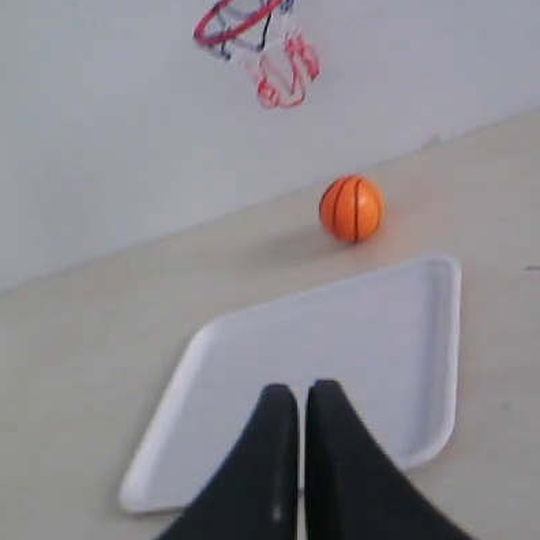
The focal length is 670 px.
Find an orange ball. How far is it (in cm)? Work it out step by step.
Location: (351, 205)
Edge pixels: (341, 238), (362, 178)
Apparent size = √((362 − 341)² + (238 − 178)²) = 64 px
Real size ≈ 5.7 cm
Distance from the camera = focal length × real size / apparent size = 670 × 5.7 / 64 = 59.7 cm
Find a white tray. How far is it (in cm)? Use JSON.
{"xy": [378, 333], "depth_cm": 50.5}
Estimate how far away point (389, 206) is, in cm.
65.1
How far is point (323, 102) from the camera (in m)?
0.706
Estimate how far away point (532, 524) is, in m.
0.332
